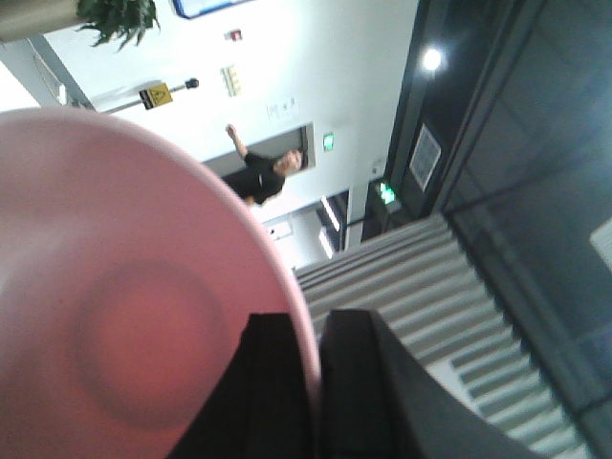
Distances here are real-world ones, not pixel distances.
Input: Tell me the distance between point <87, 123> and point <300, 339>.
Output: 66 mm
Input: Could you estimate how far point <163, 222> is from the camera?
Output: 143 mm
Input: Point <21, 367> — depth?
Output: 149 mm
